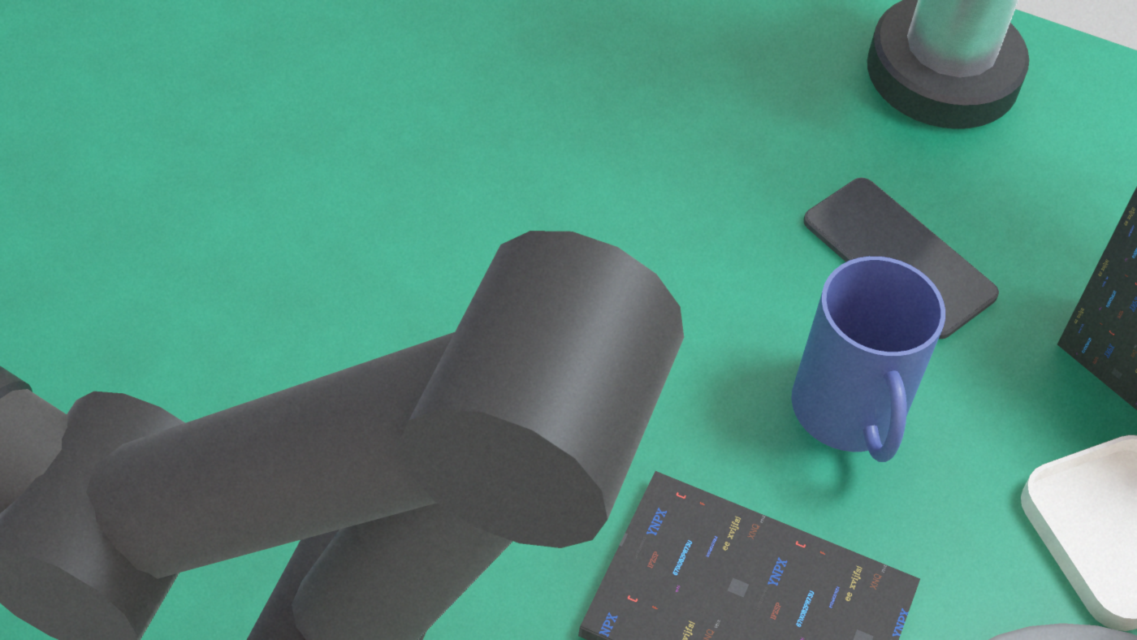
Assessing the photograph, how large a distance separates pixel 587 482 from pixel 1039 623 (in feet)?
1.892

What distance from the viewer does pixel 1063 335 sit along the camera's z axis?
4.112ft

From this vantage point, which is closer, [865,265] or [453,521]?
[453,521]

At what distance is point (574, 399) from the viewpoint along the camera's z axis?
653 millimetres

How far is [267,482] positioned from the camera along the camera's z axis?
742mm

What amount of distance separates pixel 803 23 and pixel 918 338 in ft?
1.218

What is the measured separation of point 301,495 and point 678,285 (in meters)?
0.579

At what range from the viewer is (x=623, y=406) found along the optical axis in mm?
669

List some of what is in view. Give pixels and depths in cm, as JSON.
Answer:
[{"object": "book", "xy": [738, 578], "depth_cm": 111.9}, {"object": "mug", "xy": [859, 378], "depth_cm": 113.1}]

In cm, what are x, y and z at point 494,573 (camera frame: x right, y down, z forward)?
(-4.8, 16.2, 112.3)

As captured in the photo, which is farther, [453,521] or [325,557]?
[325,557]

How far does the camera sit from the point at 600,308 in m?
0.676

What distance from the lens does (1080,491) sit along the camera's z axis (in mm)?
1188

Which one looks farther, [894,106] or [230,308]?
[894,106]

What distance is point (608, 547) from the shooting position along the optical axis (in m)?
1.140

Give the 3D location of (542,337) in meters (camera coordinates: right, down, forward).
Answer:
(-0.010, 0.007, 0.664)

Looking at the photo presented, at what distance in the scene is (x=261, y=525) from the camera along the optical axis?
75.7 centimetres

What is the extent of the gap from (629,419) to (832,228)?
2.181 ft
